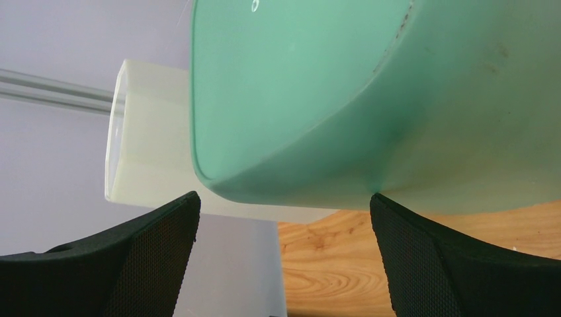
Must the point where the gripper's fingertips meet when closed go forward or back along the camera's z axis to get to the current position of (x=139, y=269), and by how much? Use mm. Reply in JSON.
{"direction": "back", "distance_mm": 61}

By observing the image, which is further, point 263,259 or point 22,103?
point 263,259

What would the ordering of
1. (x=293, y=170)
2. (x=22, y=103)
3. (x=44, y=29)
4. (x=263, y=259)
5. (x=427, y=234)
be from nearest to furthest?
(x=427, y=234) → (x=293, y=170) → (x=44, y=29) → (x=22, y=103) → (x=263, y=259)

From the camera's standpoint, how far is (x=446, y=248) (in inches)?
3.10

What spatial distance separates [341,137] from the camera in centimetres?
10.4

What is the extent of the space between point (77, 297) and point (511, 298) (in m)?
0.091

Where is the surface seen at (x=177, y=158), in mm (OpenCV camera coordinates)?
(-105, -3, 278)

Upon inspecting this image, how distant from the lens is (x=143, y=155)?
0.869 ft

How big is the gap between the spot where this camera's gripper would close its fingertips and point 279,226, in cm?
39.8

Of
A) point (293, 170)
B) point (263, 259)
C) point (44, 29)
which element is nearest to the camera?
point (293, 170)

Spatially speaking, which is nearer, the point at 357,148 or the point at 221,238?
the point at 357,148

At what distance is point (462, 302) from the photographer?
0.232 feet

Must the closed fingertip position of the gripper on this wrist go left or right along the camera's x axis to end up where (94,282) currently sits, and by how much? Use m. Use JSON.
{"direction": "left", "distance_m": 0.045}

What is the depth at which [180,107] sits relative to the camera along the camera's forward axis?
0.280 meters

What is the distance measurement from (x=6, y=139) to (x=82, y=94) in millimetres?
116

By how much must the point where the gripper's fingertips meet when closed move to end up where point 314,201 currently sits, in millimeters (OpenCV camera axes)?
(16, 2, 1)

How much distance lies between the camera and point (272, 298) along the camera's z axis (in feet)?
1.708

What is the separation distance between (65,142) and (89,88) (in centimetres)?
9.5

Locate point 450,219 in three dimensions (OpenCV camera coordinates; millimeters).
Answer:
(172, 61, 295)

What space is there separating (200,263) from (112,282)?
0.456m

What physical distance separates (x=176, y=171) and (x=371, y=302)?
0.943 ft

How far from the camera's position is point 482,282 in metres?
0.064

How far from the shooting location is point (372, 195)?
14.9 cm

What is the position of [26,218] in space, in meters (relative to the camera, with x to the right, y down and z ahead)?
(-0.353, 0.078, 0.384)

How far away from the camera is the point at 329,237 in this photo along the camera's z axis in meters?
0.431

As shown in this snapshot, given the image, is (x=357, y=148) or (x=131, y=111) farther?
(x=131, y=111)

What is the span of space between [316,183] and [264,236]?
0.460 metres
